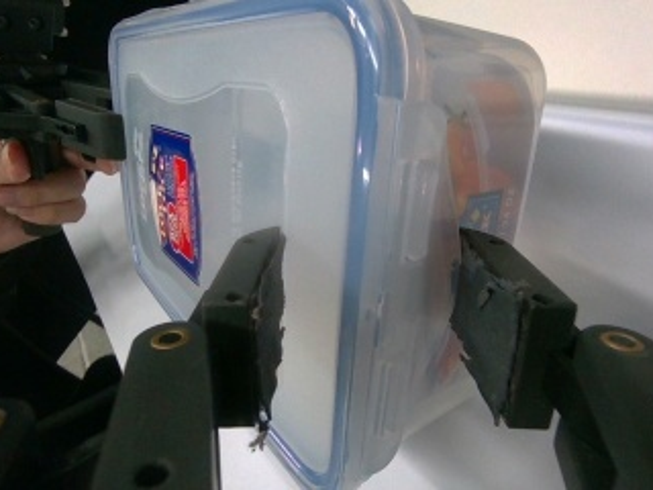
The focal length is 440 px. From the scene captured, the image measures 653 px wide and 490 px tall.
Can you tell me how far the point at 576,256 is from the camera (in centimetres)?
16.4

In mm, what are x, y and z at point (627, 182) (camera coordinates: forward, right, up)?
(166, 113, 23)

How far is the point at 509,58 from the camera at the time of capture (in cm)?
10.7

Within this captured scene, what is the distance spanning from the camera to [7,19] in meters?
0.24

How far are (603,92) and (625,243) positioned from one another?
6.3cm

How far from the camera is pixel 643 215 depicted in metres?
0.16

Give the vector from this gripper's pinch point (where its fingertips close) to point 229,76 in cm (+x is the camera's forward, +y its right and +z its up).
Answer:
(1.3, -3.6, 5.6)

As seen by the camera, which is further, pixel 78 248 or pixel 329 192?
pixel 78 248

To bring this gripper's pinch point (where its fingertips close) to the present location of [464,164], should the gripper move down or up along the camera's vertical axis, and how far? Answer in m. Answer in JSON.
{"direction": "up", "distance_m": 0.027}

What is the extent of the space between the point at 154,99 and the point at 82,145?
2.38 inches

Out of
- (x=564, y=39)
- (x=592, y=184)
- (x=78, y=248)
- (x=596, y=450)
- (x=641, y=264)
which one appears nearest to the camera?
(x=596, y=450)

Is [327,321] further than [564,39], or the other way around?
[564,39]

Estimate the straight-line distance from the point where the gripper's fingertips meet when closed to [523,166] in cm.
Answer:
5.9

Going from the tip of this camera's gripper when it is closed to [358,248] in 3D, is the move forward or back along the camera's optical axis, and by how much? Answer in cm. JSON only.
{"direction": "back", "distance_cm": 2.5}

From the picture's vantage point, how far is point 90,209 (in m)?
0.49

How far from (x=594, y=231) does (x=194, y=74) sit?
6.13 inches

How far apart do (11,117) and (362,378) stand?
227 millimetres

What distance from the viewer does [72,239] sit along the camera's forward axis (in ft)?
1.58

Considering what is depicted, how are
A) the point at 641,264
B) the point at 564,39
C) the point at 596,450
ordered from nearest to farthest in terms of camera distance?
the point at 596,450 < the point at 641,264 < the point at 564,39

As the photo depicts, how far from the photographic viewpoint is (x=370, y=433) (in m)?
0.10

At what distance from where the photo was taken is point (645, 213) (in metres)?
0.16

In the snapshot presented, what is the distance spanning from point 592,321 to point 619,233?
35mm

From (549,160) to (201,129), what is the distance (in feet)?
0.47

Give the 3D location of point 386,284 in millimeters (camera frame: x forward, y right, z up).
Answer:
(90, 12, -8)

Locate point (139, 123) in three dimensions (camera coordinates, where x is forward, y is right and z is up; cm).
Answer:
(20.5, -8.7, 5.6)

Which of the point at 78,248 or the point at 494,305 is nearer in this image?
the point at 494,305

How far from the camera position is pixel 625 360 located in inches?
2.54
